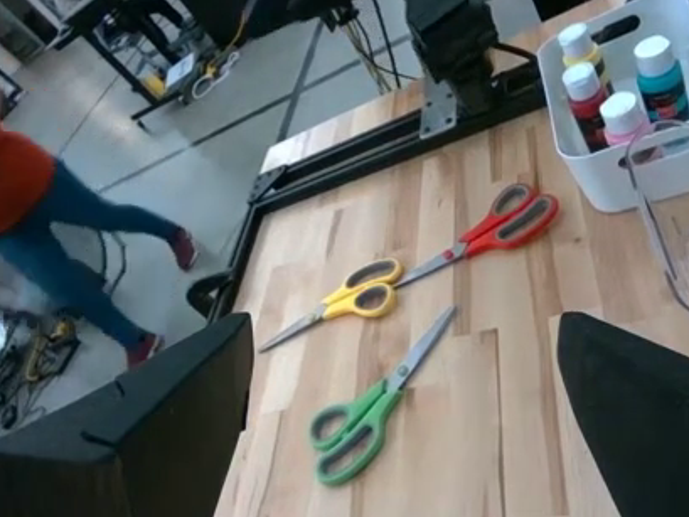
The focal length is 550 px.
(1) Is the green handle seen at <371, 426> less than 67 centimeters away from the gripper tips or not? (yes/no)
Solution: yes
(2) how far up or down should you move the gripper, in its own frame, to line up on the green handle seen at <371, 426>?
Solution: down 26.1 centimeters
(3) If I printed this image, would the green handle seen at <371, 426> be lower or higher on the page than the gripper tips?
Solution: lower
